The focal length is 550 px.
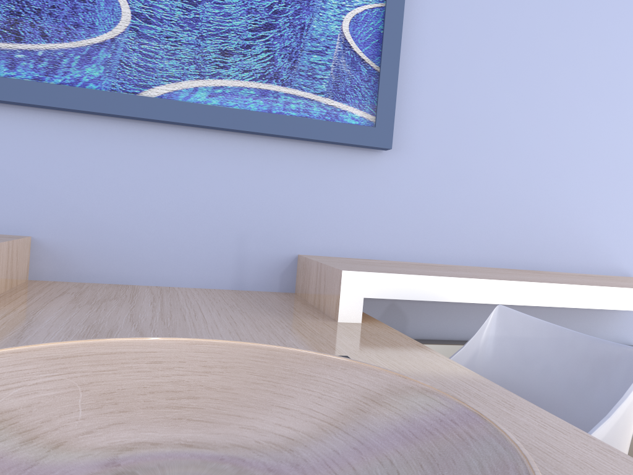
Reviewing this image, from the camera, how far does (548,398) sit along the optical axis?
1127 millimetres

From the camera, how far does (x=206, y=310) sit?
1297 millimetres

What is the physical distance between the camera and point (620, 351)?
38.6 inches

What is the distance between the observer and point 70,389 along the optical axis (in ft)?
1.71

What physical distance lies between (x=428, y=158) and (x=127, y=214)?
968 millimetres

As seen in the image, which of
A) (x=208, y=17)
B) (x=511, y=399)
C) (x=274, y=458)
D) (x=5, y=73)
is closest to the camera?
(x=274, y=458)

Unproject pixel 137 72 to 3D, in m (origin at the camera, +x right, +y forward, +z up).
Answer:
(-0.49, 1.51, 0.46)

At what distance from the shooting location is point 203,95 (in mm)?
1560

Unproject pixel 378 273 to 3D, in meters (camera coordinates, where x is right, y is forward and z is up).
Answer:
(0.15, 1.30, -0.08)

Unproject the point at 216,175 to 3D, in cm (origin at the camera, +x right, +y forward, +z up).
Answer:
(-30, 165, 19)

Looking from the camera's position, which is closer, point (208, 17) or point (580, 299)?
point (580, 299)

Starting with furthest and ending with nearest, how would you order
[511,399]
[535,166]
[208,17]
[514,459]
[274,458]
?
[535,166], [208,17], [511,399], [274,458], [514,459]

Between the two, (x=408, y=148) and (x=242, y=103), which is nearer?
(x=242, y=103)

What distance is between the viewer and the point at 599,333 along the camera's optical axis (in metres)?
2.03

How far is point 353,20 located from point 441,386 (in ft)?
3.99

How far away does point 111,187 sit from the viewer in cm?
157

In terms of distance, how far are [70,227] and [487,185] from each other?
133 centimetres

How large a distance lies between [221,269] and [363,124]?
622 mm

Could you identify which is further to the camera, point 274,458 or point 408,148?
point 408,148

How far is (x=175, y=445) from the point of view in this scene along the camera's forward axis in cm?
50

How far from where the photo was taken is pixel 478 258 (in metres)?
1.89

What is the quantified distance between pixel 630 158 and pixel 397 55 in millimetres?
1007

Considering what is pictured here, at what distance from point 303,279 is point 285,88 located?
22.4 inches
